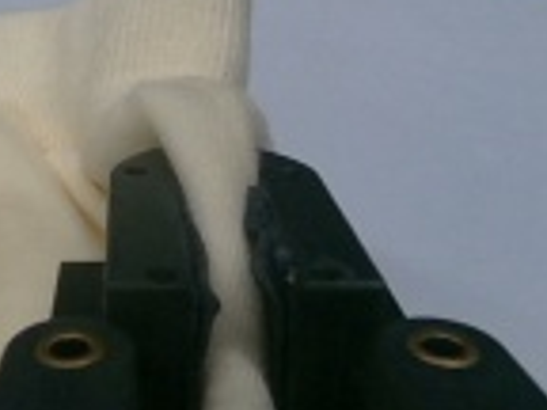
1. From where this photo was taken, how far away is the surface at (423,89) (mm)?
~251 mm
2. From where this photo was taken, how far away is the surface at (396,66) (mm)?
~256 mm
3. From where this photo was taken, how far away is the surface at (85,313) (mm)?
~82 mm
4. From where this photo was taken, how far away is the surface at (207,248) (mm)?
~94 mm
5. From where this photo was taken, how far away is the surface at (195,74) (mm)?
~130 mm
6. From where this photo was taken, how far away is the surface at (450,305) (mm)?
~202 mm
